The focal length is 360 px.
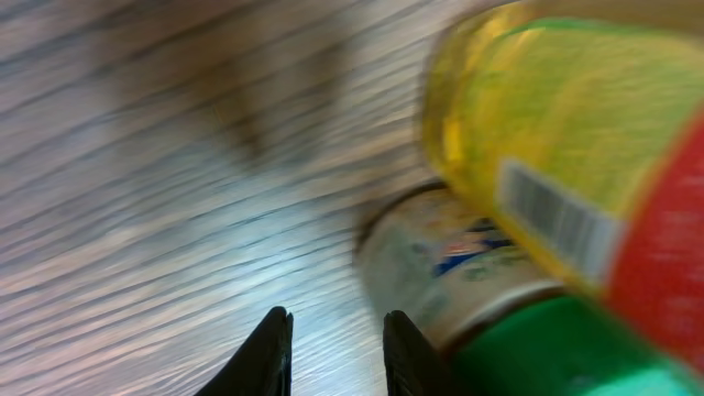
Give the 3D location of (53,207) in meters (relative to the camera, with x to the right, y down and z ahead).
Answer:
(-0.088, 0.003, 0.105)

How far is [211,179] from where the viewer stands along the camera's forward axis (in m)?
0.12

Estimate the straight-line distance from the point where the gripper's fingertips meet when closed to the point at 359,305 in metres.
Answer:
0.07

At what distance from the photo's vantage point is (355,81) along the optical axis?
0.372 feet

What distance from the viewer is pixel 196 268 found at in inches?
5.12

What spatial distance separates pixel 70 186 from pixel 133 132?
0.03m

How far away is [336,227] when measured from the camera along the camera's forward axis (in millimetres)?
139

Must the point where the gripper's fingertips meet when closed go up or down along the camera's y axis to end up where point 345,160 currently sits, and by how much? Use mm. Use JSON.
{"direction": "up", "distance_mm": 48}

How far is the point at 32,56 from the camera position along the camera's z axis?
0.09 metres

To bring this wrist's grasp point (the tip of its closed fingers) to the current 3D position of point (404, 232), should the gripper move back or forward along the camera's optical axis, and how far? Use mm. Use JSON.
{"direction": "forward", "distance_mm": 32}

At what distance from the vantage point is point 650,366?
7.2 cm

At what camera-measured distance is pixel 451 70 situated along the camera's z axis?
0.362ft

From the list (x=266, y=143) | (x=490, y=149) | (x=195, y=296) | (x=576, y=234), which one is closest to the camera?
(x=576, y=234)

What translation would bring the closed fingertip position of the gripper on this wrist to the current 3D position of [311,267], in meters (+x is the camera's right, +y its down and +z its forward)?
(-0.015, -0.006, 0.051)

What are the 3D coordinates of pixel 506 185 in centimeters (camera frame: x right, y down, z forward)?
(4.0, -0.3, 9.1)

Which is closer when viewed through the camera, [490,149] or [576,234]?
[576,234]

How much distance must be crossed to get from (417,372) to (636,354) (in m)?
0.05

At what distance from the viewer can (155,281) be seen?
127 millimetres

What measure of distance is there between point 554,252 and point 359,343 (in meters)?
0.12

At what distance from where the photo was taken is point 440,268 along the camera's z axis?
10.7cm

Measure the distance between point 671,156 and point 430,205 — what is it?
0.08 meters

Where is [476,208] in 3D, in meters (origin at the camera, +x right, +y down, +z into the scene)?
(0.042, 0.004, 0.116)

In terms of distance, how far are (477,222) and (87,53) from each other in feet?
0.39

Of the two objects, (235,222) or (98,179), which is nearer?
(98,179)

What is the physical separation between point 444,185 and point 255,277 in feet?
0.27

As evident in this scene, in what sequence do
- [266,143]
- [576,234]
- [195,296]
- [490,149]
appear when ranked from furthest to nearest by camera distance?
1. [195,296]
2. [266,143]
3. [490,149]
4. [576,234]
